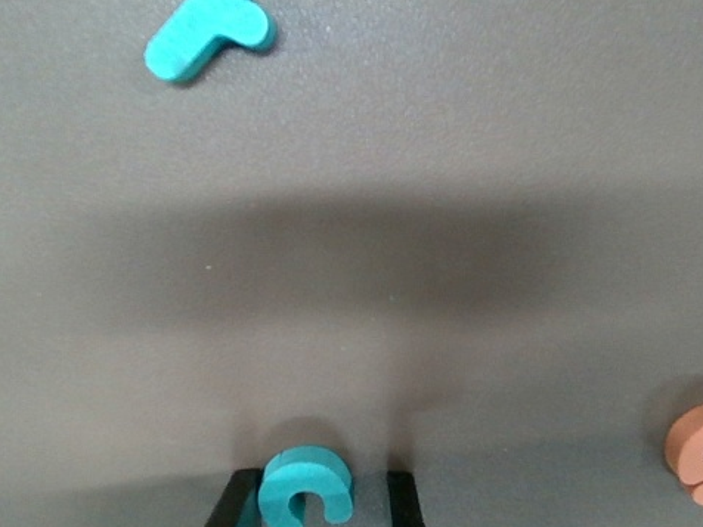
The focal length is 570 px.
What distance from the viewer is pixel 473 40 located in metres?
0.12

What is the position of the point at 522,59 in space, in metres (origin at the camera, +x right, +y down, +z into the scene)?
(0.037, -0.044, 0.125)

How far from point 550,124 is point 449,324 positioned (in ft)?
0.17

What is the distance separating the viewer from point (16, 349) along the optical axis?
5.58 inches

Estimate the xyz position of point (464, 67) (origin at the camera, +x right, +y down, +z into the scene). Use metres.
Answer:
(0.024, -0.042, 0.125)

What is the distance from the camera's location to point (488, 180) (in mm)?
131

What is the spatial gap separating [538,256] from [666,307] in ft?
0.12

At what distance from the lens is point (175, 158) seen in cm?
13.0

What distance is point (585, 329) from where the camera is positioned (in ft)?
0.46

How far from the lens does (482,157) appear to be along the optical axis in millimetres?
130

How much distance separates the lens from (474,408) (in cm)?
14.6

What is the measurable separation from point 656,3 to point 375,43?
6.0 centimetres

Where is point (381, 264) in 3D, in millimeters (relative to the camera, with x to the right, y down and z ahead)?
(7, 0, 137)

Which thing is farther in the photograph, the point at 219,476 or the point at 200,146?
the point at 219,476

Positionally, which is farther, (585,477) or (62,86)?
(585,477)

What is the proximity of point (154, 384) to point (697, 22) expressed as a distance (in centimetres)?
15.0

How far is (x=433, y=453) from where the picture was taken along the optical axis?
0.488 feet

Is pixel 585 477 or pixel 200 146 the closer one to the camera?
pixel 200 146

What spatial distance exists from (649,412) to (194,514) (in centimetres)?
12.5

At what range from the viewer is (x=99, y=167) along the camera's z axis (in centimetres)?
13.1

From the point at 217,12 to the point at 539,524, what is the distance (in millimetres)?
151
